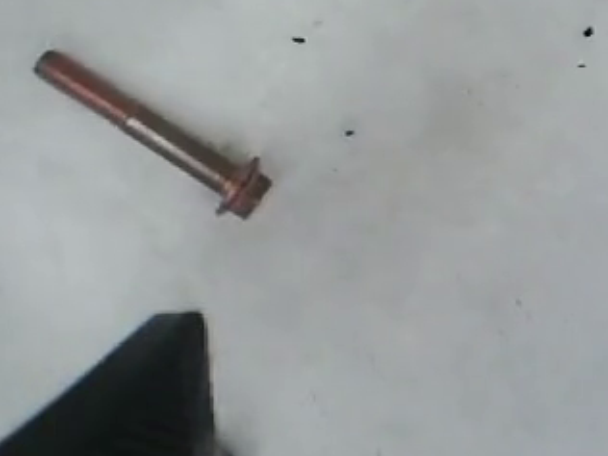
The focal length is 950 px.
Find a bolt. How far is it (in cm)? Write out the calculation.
Position in the image: (154, 137)
Opposite edges: (38, 76), (261, 198)
Apparent size = √((261 − 38)² + (198 − 76)²) = 254 px
Real size ≈ 7.4 cm
Distance = focal length × real size / apparent size = 950 × 7.4 / 254 = 27.7 cm
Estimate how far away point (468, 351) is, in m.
0.323
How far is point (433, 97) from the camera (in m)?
0.323
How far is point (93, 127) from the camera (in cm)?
28.9
